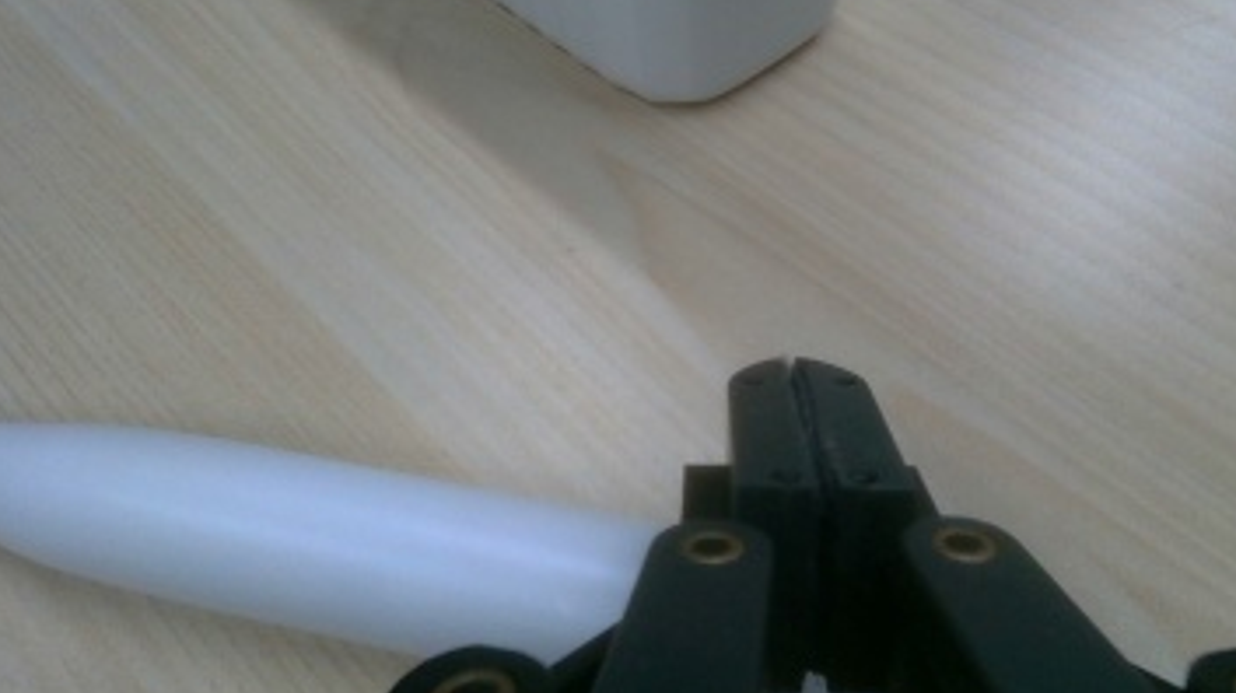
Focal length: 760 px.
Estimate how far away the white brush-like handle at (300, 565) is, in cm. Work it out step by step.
Physical size ≈ 2.4 cm
Edges: (289, 625), (322, 460)
Apparent size = √((322 - 289)² + (625 - 460)²) = 168 px
Depth = focal length · physical size / apparent size = 760 · 2.4 / 168 = 10.9 cm
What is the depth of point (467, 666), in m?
0.06
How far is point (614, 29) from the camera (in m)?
0.16
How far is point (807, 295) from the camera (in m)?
0.16
